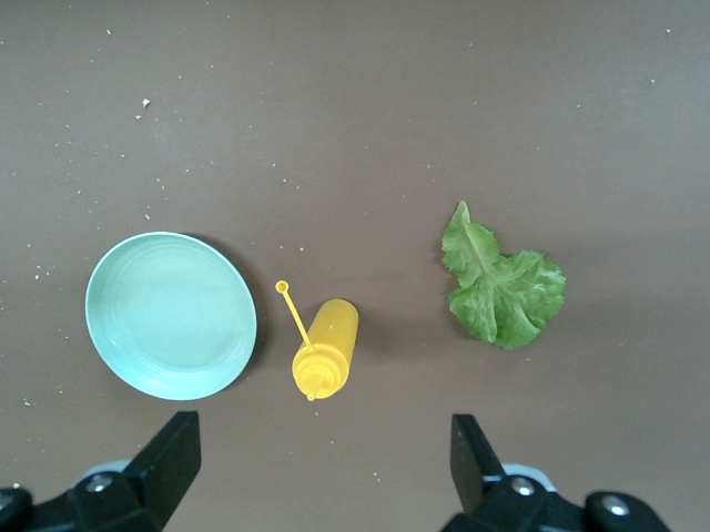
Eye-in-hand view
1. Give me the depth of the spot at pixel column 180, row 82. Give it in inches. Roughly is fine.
Close to 18 inches.
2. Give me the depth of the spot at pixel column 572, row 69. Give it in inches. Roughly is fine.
Close to 17 inches.
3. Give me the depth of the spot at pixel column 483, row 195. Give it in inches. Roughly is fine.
Close to 18 inches.
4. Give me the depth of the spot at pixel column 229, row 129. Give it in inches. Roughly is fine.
Close to 18 inches.
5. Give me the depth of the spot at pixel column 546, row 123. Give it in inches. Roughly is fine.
Close to 17 inches.
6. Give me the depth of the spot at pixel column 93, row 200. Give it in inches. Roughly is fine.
Close to 19 inches.
